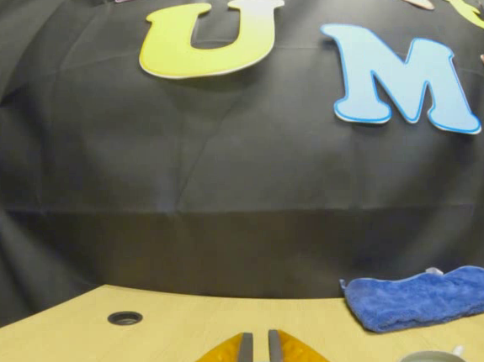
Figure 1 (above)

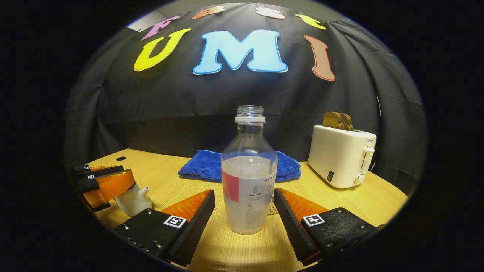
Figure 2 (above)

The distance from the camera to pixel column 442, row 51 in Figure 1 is 49 cm.
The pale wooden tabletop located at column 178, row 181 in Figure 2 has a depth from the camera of 27 cm.
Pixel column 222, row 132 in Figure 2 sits 42 cm from the camera.
